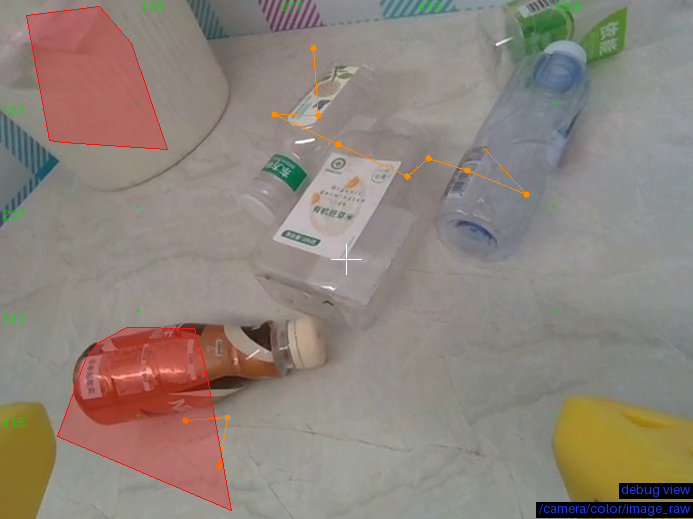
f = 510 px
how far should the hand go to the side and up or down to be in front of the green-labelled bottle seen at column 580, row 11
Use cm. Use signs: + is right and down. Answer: (20.9, -5.9)
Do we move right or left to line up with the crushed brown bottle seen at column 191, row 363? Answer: left
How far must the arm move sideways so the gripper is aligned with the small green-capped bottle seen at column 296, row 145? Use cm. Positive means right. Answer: -0.1
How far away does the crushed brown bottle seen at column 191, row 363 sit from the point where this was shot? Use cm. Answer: 31.6
